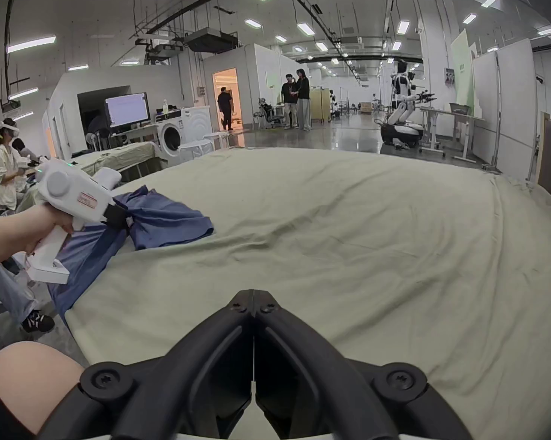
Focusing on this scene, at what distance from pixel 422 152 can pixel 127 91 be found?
799.9 cm

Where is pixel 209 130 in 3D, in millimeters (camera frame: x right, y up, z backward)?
(-933, 1289, -2783)

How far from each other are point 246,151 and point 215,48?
719.2cm

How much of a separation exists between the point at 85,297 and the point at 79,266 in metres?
0.091

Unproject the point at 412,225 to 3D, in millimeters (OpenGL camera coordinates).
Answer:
(279, -14, -381)

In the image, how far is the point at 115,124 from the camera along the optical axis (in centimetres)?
414.5

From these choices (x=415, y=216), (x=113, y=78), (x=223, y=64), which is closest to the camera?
(x=415, y=216)

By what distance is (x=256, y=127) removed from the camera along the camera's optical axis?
6.690 meters

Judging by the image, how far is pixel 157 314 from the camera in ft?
0.768

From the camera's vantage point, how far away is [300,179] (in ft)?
2.138

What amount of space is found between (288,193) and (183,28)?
8.480m

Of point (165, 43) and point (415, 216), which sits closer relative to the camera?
point (415, 216)

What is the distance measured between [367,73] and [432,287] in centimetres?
903.2

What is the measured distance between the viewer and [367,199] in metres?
0.495

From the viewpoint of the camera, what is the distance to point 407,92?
282.8 centimetres

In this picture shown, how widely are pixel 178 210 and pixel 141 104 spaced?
6.425 metres

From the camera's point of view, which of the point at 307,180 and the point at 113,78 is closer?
the point at 307,180

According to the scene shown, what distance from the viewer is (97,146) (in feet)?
14.753

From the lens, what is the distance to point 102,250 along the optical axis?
0.334 meters

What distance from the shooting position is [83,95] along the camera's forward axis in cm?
367.1

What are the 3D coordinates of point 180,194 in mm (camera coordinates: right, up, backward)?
(-296, 78, -621)

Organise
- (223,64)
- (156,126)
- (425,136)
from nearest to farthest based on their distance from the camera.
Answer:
1. (156,126)
2. (425,136)
3. (223,64)

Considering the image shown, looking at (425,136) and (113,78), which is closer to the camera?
(425,136)
